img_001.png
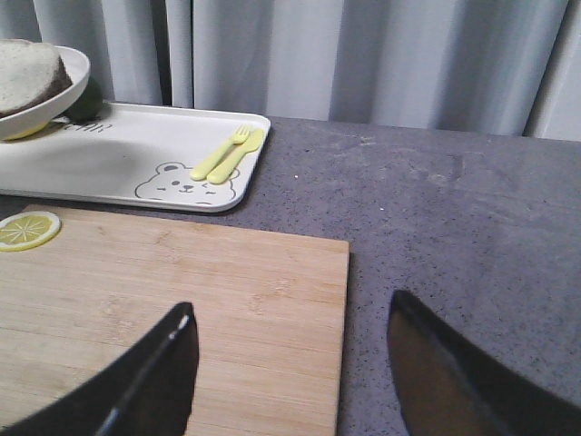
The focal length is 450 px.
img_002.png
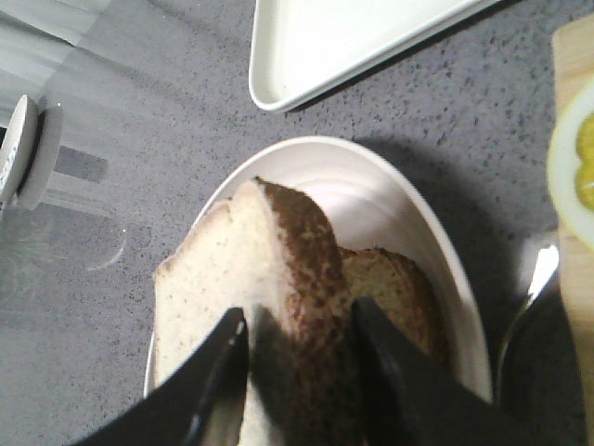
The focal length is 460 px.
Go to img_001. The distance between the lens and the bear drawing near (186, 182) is 53.1 cm.
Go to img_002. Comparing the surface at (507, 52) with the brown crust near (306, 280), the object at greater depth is the surface at (507, 52).
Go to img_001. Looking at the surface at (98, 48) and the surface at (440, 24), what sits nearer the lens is the surface at (440, 24).
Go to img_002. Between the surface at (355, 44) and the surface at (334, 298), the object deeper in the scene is the surface at (355, 44).
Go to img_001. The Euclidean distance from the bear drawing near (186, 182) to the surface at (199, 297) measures 21.0 cm.
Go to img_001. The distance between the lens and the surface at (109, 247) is 40.3 cm.
